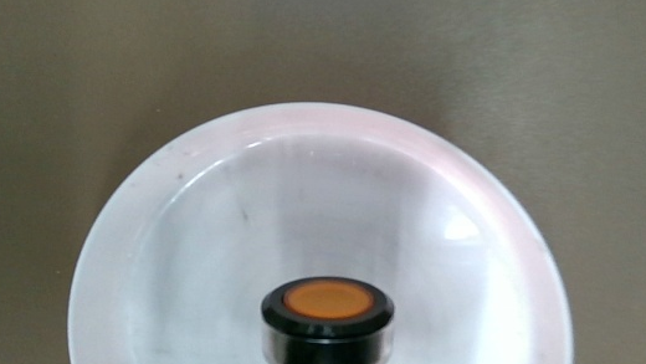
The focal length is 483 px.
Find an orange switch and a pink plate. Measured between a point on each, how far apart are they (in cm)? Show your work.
Orange switch: pixel (328, 312), depth ≈ 13.1 cm
Pink plate: pixel (215, 247), depth ≈ 18.5 cm
Difference in the image plane ≈ 5.0 cm
Depth difference = 18.5 - 13.1 = 5.4 cm
Straight-line distance = √(difference in the image plane² + depth difference²) = √(5.0² + 5.4²) = 7.4 cm
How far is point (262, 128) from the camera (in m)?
0.167
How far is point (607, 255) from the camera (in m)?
0.181
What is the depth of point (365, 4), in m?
0.168
